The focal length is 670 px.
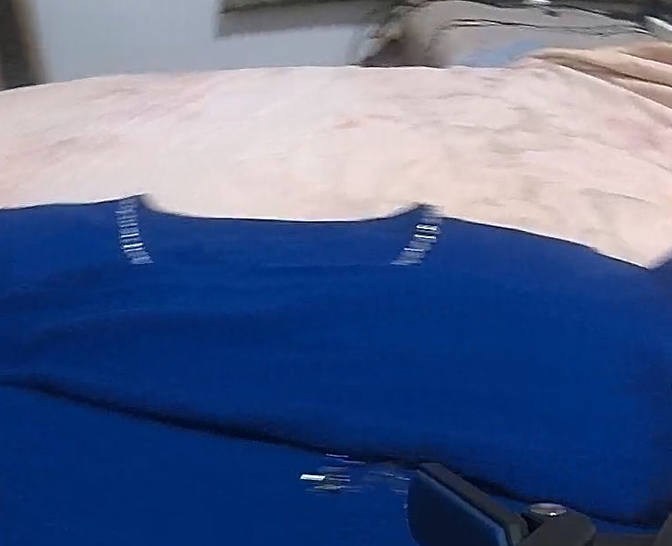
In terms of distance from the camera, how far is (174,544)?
18.9cm

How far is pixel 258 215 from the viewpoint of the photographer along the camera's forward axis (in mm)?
401

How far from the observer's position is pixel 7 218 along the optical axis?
0.394 m

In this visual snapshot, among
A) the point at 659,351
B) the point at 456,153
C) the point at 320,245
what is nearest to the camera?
the point at 659,351

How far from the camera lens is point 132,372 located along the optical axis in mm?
254

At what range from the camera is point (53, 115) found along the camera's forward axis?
643mm

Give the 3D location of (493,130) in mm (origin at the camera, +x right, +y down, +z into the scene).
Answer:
(126, -111, 508)

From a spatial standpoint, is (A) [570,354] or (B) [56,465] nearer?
(B) [56,465]

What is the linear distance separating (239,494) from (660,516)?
0.138 m

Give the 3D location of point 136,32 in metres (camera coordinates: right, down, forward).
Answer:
(-0.440, -0.561, 1.421)

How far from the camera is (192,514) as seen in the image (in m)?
0.200

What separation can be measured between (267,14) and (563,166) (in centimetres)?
113.9

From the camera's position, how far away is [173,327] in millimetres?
277

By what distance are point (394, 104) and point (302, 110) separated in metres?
0.081

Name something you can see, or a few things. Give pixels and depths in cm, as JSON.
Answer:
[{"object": "bed", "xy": [531, 157], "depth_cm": 45.9}, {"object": "blue shirt", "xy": [218, 389], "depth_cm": 24.9}]

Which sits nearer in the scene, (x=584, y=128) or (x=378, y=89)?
(x=584, y=128)

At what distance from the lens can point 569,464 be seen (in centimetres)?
20.9
